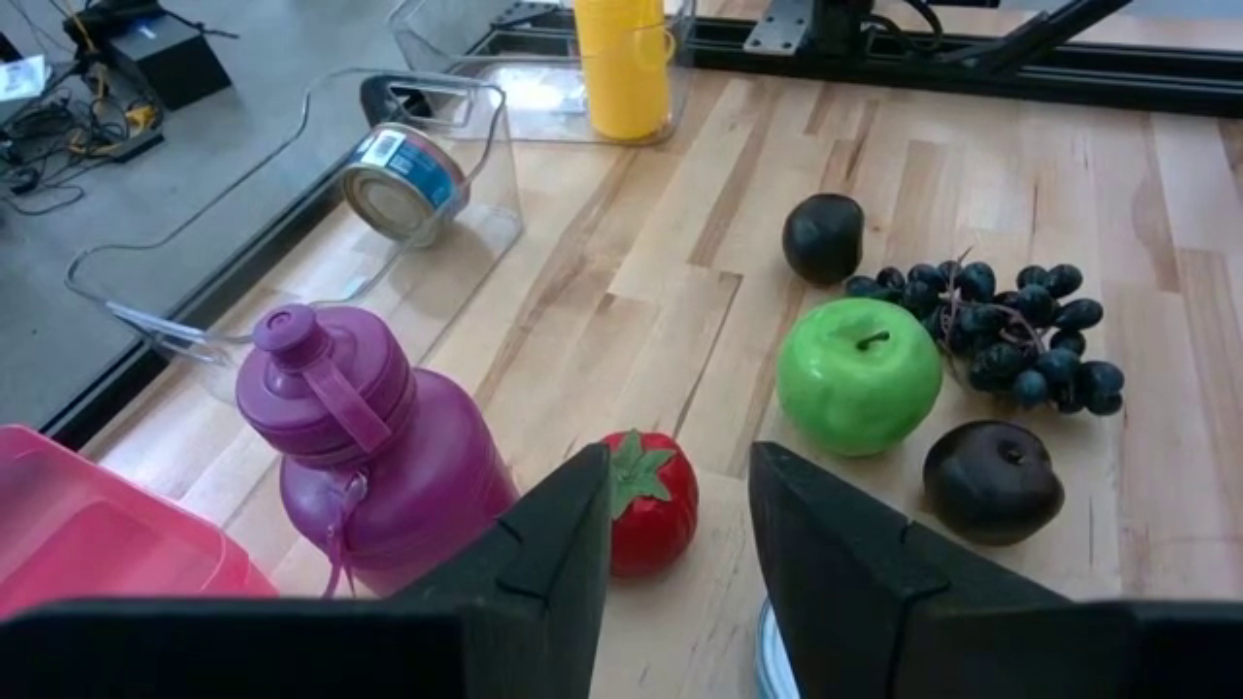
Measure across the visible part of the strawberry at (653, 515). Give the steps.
True span ≈ 6.5 cm
Edges: (648, 432), (657, 574)
Span in pixels = √((657 − 648)² + (574 − 432)²) = 142 px
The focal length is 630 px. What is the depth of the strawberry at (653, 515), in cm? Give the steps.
Depth = focal length × true span ÷ span in pixels = 630 × 6.5 ÷ 142 = 28.8 cm
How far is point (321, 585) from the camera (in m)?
0.327
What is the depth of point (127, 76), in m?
2.686
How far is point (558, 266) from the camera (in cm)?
46.6
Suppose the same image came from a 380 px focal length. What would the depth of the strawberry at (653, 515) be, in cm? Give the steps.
Depth = focal length × true span ÷ span in pixels = 380 × 6.5 ÷ 142 = 17.4 cm
